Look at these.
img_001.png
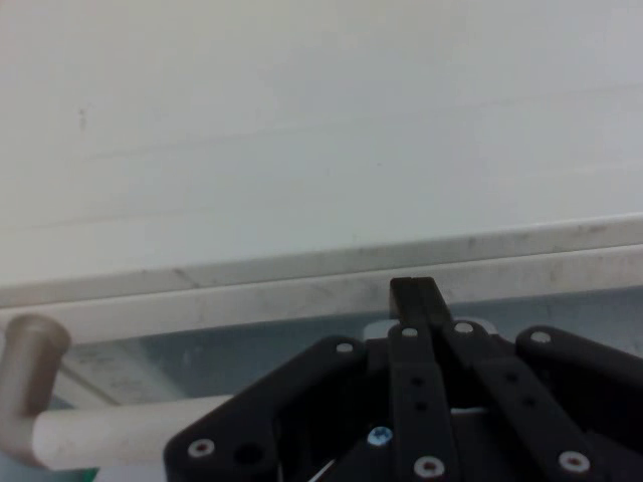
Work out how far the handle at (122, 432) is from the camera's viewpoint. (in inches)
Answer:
7.3 inches
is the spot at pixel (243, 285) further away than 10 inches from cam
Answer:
nope
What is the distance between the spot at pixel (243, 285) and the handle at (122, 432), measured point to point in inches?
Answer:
2.2 inches
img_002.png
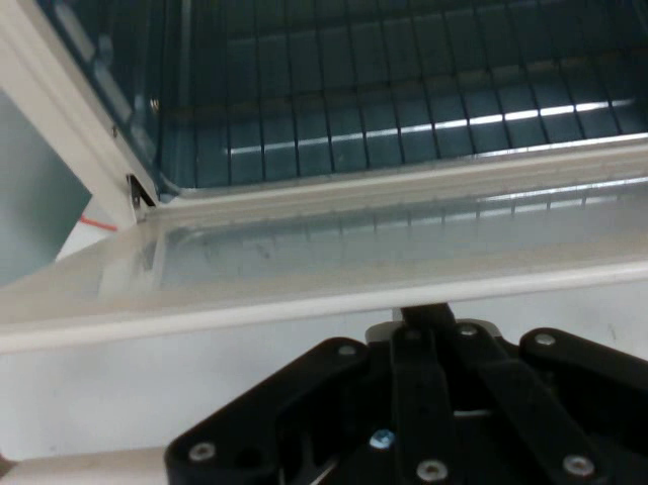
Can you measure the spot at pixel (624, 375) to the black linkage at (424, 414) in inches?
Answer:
2.0 inches
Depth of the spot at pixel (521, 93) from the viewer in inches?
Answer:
17.0 inches
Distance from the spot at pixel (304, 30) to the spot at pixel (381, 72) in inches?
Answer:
2.7 inches
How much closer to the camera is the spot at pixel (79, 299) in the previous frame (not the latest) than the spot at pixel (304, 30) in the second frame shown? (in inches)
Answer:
10.2 inches
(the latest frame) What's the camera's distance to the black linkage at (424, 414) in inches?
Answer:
4.3 inches
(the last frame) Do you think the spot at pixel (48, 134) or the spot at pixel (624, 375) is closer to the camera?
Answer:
the spot at pixel (624, 375)
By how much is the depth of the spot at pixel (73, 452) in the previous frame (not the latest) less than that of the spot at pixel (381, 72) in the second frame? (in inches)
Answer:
10.2 inches
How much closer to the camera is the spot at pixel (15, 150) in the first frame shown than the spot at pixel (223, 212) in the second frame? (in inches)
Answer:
7.1 inches
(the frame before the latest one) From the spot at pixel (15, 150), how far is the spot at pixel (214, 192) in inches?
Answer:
3.2 inches
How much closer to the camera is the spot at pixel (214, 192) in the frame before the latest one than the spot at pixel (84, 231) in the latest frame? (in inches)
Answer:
10.9 inches
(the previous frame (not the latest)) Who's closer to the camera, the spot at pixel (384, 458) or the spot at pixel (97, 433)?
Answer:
the spot at pixel (384, 458)
